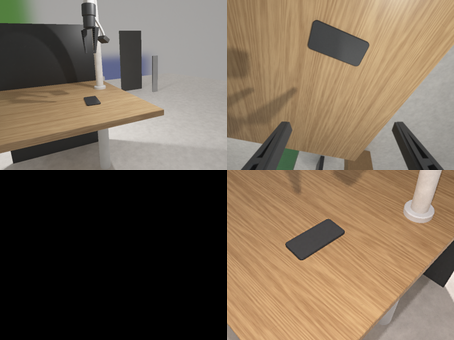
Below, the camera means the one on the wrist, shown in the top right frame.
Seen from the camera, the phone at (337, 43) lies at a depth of 31.2 centimeters.
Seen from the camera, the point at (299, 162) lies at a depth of 230.5 centimeters.
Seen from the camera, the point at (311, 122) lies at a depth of 51.3 centimeters.
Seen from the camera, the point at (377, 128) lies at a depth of 52.1 centimeters.
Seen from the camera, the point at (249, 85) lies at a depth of 40.9 centimeters.
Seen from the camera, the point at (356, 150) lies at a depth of 63.3 centimeters.
